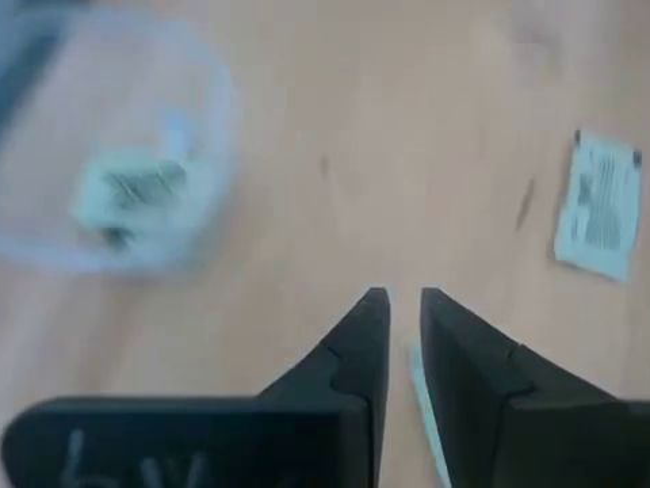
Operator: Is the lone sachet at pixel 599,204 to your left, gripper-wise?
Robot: No.
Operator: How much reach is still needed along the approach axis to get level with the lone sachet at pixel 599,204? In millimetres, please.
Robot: Around 89 millimetres.
